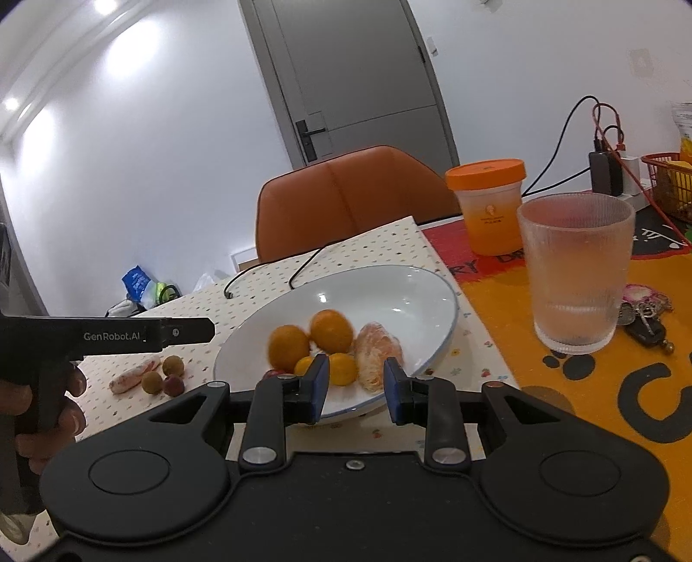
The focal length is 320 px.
From where the picture was taken, the surface at [251, 158] is about 163 centimeters away.
The scene depth at the surface at [104, 346] is 14 centimeters.
Of the surface at [614, 192] and the surface at [339, 377], the more distant from the viewpoint is the surface at [614, 192].
The surface at [197, 253] lies at roughly 183 centimeters from the camera.
Seen from the camera, the surface at [185, 87] lies at a depth of 142 centimeters.
